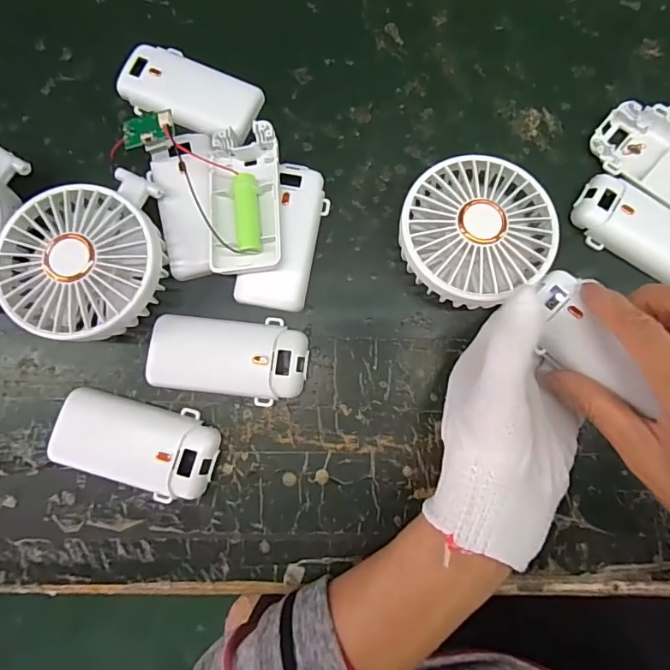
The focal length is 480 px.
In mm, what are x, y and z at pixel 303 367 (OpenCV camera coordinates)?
(-18, 17, 294)

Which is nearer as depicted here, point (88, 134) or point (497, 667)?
point (88, 134)

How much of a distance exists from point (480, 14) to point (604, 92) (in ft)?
0.342

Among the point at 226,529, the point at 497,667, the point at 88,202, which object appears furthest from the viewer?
the point at 497,667

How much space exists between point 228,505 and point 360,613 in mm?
93

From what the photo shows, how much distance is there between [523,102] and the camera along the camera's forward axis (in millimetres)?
312

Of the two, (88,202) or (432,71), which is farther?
(432,71)

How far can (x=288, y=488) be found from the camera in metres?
0.295

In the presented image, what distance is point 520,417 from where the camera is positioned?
226mm

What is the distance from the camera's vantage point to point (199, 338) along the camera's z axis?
29.4 centimetres

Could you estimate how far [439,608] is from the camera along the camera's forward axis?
0.802 ft

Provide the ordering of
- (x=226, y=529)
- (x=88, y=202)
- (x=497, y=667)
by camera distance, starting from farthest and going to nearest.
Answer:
(x=497, y=667) → (x=226, y=529) → (x=88, y=202)

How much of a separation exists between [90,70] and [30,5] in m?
0.071

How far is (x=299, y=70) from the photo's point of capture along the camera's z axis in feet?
1.036

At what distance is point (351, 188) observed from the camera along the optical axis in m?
0.308

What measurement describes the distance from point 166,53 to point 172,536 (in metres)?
0.307

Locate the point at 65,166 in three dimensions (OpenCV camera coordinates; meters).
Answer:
(-0.180, -0.114, 0.314)

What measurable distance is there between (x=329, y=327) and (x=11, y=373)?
0.195 m

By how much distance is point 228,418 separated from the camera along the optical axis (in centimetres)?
29.9

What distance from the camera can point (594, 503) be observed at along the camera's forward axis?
0.951 ft

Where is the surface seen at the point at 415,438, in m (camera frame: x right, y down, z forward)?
(0.048, 0.059, 0.296)

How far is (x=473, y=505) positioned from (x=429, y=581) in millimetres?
41

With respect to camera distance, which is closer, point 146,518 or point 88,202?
point 88,202
